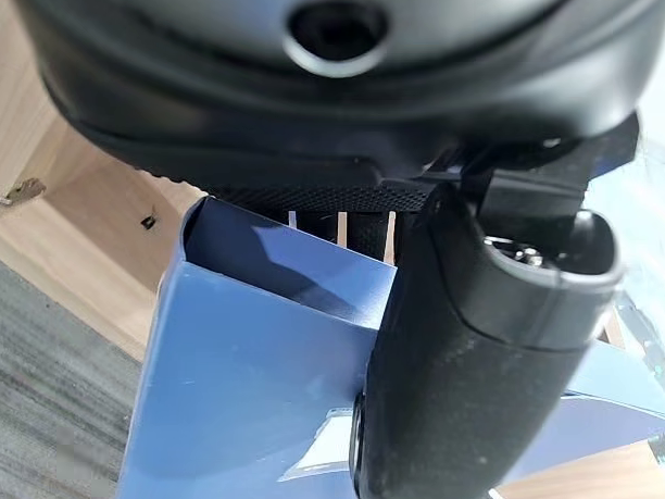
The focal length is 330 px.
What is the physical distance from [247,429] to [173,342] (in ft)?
0.127

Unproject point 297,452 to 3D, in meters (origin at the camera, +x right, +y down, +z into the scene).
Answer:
(-0.012, 0.067, 0.106)

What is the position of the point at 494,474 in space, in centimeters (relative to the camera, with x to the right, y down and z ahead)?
(3.7, 5.1, 7.0)

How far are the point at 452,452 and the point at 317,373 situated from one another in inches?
1.49

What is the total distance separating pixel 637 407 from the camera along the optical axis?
0.374 ft

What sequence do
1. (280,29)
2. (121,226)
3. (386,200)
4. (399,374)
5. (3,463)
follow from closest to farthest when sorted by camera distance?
(280,29) → (399,374) → (386,200) → (3,463) → (121,226)

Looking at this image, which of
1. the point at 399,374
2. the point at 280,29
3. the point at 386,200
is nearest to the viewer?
the point at 280,29

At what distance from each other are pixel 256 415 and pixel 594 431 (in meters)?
0.128

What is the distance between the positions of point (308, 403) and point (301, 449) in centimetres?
2.3

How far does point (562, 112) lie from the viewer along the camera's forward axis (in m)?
0.047

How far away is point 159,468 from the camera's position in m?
0.107

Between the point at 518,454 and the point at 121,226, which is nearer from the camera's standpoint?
the point at 518,454

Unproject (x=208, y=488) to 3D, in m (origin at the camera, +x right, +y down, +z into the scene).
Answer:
(-0.044, 0.086, 0.116)

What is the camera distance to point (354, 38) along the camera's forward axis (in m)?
0.044

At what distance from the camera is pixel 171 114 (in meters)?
0.051

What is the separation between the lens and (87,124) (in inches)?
2.25

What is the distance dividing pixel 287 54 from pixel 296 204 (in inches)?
1.92

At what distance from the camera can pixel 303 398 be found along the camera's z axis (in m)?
0.093

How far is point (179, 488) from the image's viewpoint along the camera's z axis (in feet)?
0.376

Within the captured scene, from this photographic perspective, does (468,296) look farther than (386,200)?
No

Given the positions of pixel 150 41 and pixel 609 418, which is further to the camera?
pixel 609 418

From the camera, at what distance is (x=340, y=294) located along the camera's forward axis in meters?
0.089
